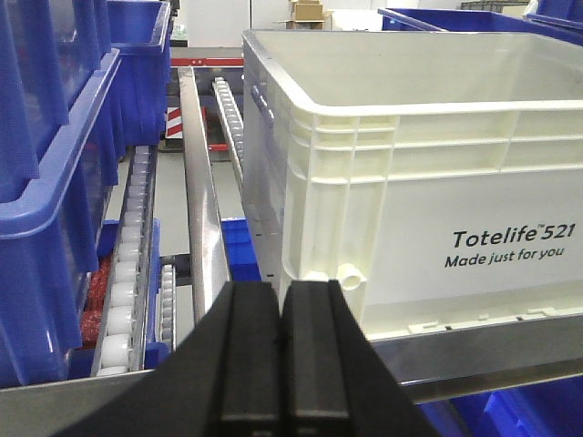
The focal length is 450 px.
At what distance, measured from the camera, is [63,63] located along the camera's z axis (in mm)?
403

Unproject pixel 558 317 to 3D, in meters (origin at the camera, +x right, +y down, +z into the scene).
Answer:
(0.260, 0.111, 0.422)

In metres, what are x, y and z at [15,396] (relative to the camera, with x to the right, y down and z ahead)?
(-0.189, 0.141, 0.322)

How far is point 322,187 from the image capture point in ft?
1.006

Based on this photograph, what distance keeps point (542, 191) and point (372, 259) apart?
0.471ft

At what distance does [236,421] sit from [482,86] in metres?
0.619

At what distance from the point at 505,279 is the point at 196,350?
381mm

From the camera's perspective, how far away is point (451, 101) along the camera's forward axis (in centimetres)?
59.7

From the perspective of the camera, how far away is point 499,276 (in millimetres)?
395

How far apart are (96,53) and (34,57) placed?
227mm

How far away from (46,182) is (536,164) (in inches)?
13.55

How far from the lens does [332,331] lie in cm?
9.4

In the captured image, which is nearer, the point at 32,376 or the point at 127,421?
the point at 127,421

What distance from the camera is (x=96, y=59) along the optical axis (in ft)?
1.774

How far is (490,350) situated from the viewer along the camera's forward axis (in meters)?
0.422

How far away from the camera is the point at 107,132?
564mm

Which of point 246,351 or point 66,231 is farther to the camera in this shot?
point 66,231

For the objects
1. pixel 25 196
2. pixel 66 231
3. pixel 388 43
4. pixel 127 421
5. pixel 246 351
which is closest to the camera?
pixel 127 421

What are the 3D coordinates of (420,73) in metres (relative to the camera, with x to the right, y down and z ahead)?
(0.176, -0.158, 0.568)

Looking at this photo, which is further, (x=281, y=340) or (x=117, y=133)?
(x=117, y=133)

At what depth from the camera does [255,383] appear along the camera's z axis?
80 millimetres

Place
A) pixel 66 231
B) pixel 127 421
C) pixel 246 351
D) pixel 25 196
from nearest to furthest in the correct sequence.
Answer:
pixel 127 421 → pixel 246 351 → pixel 25 196 → pixel 66 231

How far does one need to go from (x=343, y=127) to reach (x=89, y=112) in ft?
0.837
